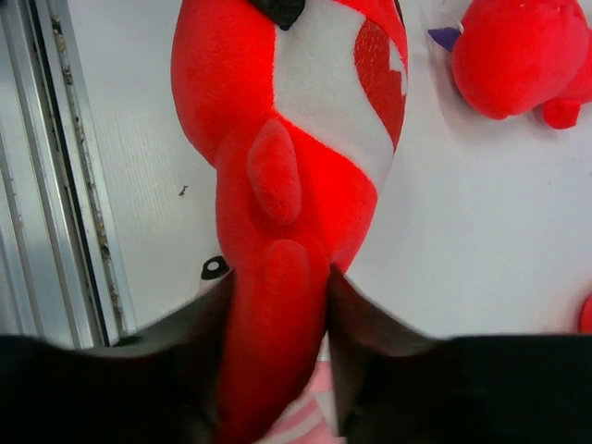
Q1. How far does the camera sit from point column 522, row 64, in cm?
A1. 30.8

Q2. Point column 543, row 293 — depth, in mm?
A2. 385

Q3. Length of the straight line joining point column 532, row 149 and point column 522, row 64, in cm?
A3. 11.9

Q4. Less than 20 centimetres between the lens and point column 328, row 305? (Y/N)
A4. Y

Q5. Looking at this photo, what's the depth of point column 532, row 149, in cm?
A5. 39.2

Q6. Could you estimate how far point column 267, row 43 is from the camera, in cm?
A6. 13.7

